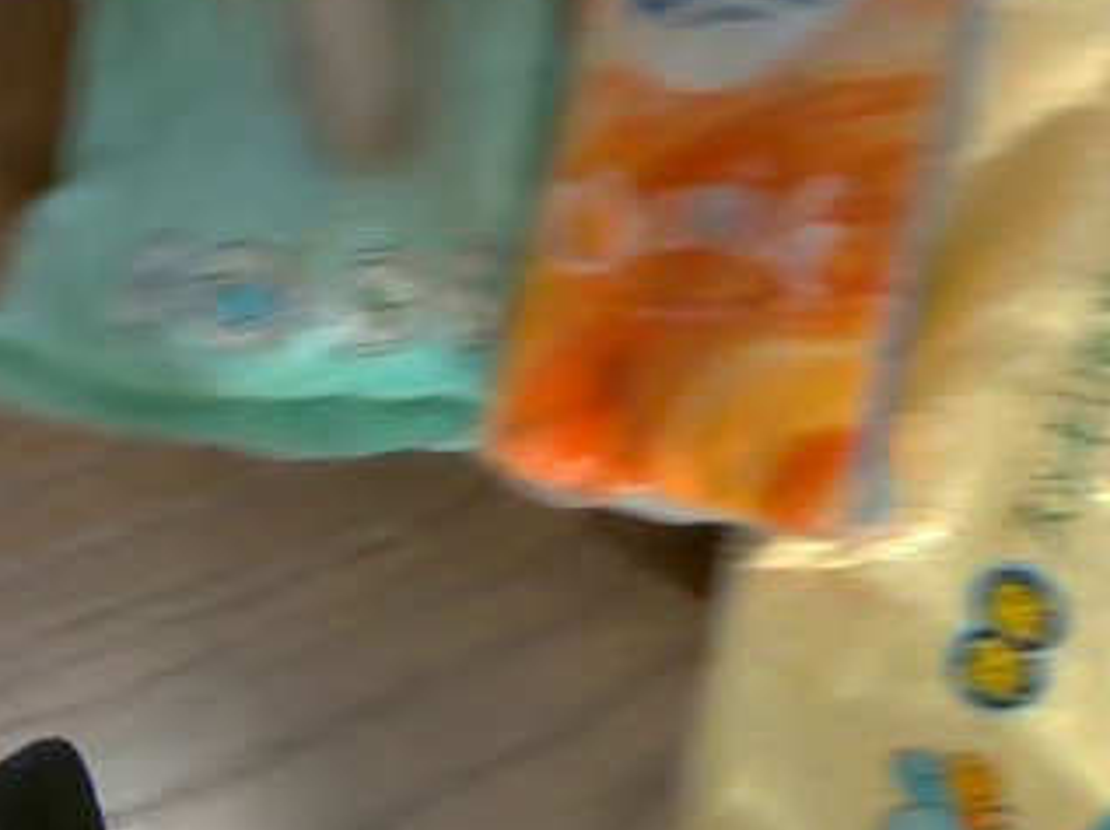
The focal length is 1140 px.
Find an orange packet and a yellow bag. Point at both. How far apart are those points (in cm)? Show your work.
Orange packet: at (737, 236), depth ≈ 12.7 cm
Yellow bag: at (1083, 411), depth ≈ 13.5 cm
Offset across the image ≈ 4.6 cm
Depth offset = 13.5 - 12.7 = 0.8 cm
Total distance = √(offset across the image² + depth offset²) = √(4.6² + 0.8²) = 4.7 cm
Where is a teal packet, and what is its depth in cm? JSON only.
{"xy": [246, 131], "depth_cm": 12.5}
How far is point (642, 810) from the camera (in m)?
0.19
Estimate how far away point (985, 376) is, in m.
0.14
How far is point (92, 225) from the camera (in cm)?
12.6
